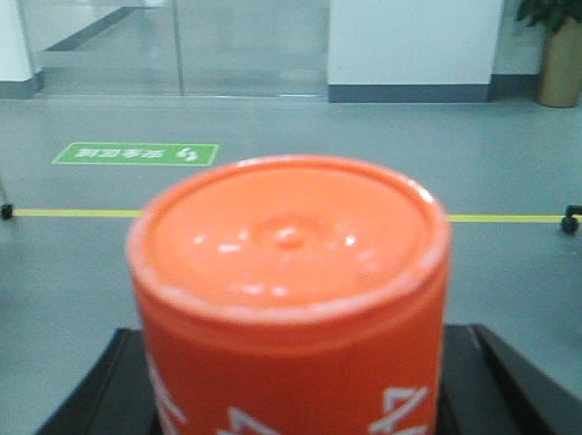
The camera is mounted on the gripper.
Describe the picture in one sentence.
A blurry orange cylinder with a rounded rim and pale markings fills the foreground, with a grey floor and white walls behind it.
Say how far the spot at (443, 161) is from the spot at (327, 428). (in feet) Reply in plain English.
Straight-line distance, the spot at (443, 161) to the spot at (327, 428): 9 ft.
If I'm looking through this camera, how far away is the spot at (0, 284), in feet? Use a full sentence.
The z-distance from the camera to the spot at (0, 284) is 6 ft.
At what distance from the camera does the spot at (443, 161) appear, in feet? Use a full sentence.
The spot at (443, 161) is at a depth of 9 ft.
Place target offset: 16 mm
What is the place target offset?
16 mm
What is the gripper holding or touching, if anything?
It seems to be holding an orange cylindrical object between its dark jaws.
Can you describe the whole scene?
An orange cylindrical object is close to the camera, with dark gripper parts on either side of it. Behind it is a grey floor with a yellow line and a green marking with white characters. Farther back there are white wall sections, a glass panel and a potted plant on the right.
